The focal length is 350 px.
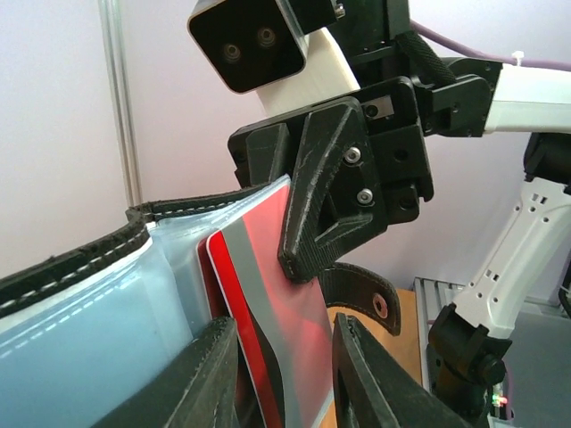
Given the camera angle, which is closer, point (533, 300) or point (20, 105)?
point (20, 105)

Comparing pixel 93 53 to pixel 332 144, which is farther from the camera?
pixel 93 53

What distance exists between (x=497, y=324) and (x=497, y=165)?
0.354 meters

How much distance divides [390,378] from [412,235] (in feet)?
2.408

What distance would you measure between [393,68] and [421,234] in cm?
57.1

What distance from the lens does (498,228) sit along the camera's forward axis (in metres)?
0.698

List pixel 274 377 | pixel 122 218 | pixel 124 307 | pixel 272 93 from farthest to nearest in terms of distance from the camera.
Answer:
pixel 122 218
pixel 272 93
pixel 274 377
pixel 124 307

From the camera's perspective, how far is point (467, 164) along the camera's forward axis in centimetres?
66.2

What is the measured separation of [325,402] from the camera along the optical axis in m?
0.115

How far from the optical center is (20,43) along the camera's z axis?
0.585 metres

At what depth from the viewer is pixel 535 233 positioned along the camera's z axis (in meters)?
0.392

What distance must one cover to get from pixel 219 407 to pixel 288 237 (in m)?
0.051

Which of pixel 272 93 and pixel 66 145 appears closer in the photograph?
pixel 272 93

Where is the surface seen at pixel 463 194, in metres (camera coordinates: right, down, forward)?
(0.358, -0.033, 0.687)

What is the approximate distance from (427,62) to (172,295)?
9.18 inches

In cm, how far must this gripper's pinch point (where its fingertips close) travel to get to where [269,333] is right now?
0.4

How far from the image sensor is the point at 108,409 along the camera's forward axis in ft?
0.181

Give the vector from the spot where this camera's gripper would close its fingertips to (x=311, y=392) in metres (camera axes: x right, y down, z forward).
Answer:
(0.009, 0.023, 0.014)

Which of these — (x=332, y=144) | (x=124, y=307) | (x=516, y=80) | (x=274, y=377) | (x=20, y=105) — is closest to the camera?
(x=124, y=307)

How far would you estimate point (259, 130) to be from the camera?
0.540 ft

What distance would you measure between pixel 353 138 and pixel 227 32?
0.230ft

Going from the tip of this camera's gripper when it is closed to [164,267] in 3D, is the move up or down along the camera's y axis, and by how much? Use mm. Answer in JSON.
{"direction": "up", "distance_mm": 22}

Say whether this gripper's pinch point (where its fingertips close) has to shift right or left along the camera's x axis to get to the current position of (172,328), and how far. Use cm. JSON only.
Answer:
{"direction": "left", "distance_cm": 2.3}

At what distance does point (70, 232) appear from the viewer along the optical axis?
29.40 inches

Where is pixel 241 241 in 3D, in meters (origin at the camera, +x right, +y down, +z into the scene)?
(-0.011, 0.008, 0.091)

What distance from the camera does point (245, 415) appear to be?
0.089m

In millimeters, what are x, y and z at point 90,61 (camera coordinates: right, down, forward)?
(-402, -313, 724)
